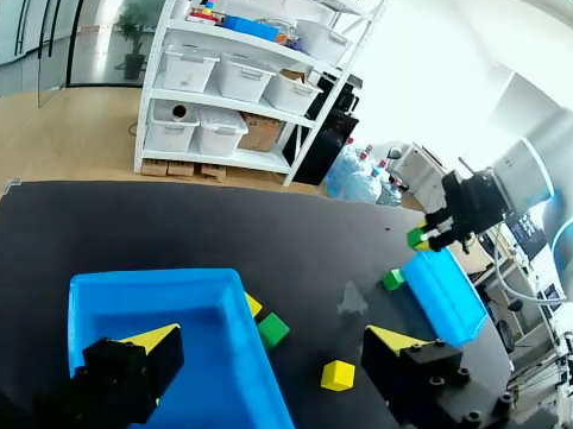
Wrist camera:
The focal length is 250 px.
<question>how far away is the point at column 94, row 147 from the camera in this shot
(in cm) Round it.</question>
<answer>133 cm</answer>
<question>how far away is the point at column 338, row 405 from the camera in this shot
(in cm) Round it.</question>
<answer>24 cm</answer>
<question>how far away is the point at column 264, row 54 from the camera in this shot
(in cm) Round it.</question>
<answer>152 cm</answer>
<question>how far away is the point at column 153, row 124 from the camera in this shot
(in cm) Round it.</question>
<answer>122 cm</answer>
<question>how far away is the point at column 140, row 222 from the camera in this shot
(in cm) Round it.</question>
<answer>31 cm</answer>
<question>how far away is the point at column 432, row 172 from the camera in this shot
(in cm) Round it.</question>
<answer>281 cm</answer>
